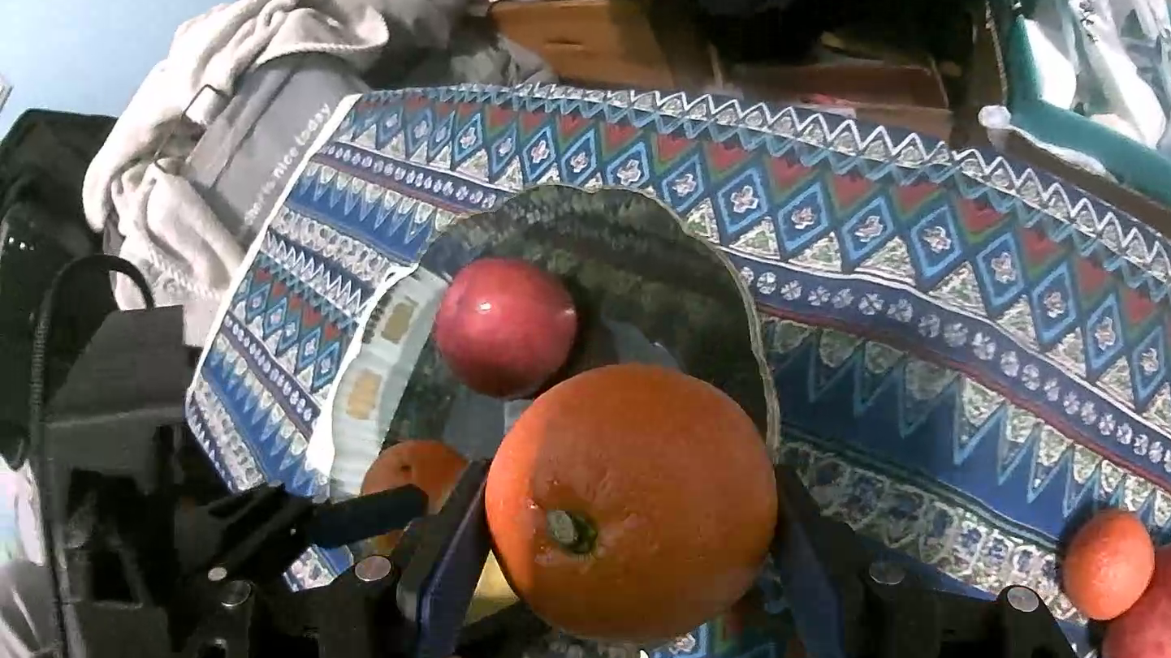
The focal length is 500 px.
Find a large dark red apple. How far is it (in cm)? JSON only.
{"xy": [507, 321], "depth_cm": 22.9}
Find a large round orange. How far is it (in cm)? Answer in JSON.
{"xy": [633, 482], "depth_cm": 8.4}
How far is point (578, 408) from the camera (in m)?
0.09
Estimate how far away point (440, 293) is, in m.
0.31
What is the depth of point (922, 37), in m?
0.48
